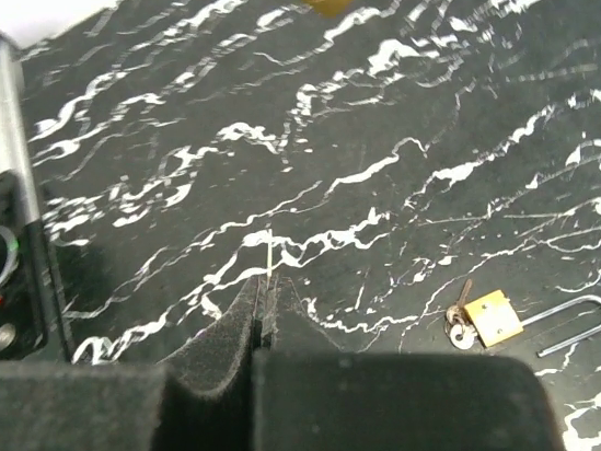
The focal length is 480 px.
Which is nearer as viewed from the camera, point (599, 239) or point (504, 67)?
point (599, 239)

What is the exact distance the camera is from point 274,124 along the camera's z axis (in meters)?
0.418

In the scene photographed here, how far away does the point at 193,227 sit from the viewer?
15.94 inches

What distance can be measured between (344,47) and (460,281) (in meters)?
0.231

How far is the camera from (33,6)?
552mm

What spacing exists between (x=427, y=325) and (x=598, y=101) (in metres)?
0.206

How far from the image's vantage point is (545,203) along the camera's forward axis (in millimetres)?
332

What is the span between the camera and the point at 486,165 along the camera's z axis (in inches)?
13.89

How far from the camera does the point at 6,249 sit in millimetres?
427

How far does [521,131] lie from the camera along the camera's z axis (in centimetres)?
35.4

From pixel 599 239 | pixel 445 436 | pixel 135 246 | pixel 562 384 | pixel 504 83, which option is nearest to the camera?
pixel 445 436

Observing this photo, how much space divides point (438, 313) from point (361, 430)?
0.313 m

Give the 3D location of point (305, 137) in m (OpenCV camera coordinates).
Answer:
(0.004, -0.075, 0.404)

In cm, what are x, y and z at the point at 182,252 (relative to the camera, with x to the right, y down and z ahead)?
(-10.0, 2.3, 40.0)

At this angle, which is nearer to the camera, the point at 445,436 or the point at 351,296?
the point at 445,436

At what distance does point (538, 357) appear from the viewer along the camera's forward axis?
300mm

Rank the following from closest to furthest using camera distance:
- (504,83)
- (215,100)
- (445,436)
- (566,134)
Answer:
(445,436)
(566,134)
(504,83)
(215,100)

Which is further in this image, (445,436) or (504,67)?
(504,67)

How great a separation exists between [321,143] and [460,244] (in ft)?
0.457

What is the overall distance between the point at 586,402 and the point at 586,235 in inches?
4.19

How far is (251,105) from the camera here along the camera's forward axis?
16.98 inches

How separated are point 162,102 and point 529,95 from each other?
326 millimetres

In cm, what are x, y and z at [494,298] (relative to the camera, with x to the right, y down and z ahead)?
(12.6, 4.8, 31.0)
